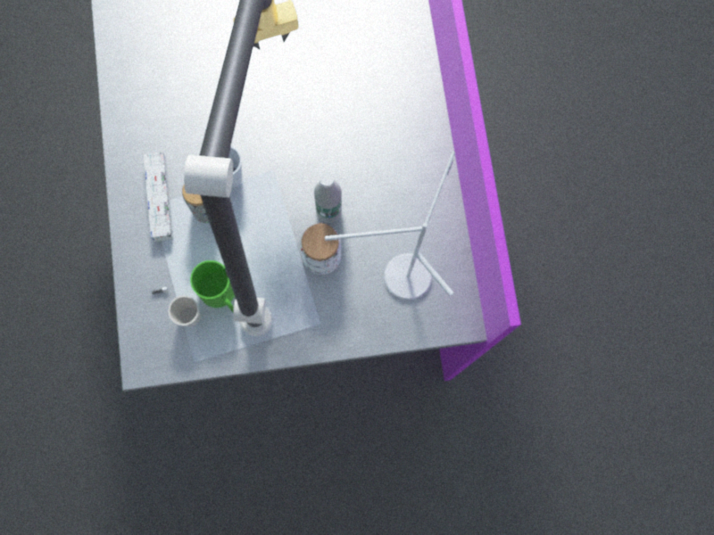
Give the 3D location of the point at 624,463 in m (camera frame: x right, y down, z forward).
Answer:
(0.840, 0.615, 2.722)

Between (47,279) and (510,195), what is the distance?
155.2cm

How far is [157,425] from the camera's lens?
272.9 cm

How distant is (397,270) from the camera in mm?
1949

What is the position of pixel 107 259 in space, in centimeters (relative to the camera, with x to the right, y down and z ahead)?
(-81.9, -2.5, 284.5)

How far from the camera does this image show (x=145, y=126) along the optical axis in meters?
2.03

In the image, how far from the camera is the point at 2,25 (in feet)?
9.92

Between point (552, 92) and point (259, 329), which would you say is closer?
point (259, 329)

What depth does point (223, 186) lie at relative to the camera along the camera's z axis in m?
1.19

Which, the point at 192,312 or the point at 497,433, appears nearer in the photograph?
the point at 192,312

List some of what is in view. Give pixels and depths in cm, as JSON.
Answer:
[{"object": "mug", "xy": [212, 284], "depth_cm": 194.5}, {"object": "jar", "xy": [319, 250], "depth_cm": 183.1}]

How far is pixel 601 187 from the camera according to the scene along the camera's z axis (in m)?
2.92

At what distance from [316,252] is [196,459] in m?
1.16

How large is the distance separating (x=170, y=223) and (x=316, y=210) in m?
0.33

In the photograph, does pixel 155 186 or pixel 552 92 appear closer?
pixel 155 186

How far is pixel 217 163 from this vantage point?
1.19 meters

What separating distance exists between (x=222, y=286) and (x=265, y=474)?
38.09 inches

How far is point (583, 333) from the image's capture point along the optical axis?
2.81 meters
